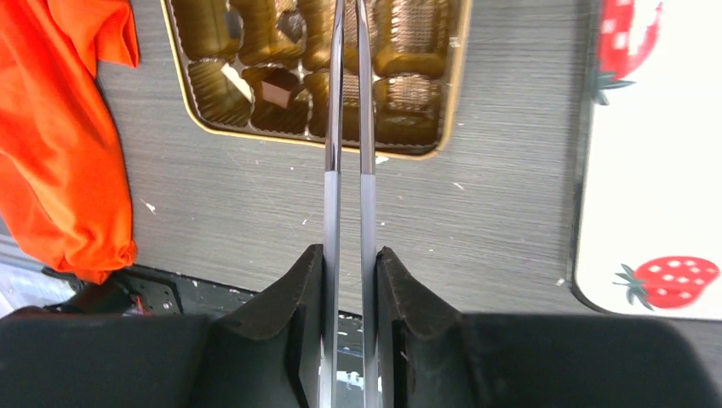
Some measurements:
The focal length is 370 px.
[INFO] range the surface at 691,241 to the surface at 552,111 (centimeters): 14.0
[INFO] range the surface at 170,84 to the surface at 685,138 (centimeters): 38.3
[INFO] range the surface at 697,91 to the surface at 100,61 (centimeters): 44.6
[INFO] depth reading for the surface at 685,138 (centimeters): 22.6
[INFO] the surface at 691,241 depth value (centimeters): 25.8
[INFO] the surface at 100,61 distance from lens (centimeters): 32.6
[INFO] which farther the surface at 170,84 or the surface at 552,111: surface at 170,84
